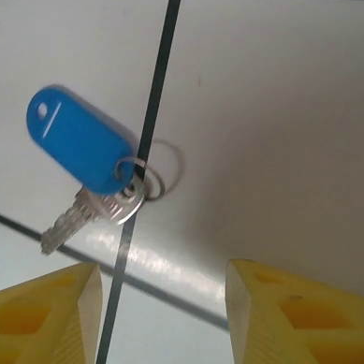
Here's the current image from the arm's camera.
How far to go forward till I'm level with the blue plastic tag at pixel x=79, y=137? Use a full sentence.
=> The remaining forward travel before the fingers are even with the blue plastic tag at pixel x=79, y=137 is 4.7 centimetres.
What planar nudge makes the fingers point straight at the blue plastic tag at pixel x=79, y=137? Use a full sentence.
=> In the plane at right angles to the fingers, the tool must move to align with the blue plastic tag at pixel x=79, y=137 by 2.8 centimetres left and 1.7 centimetres up.
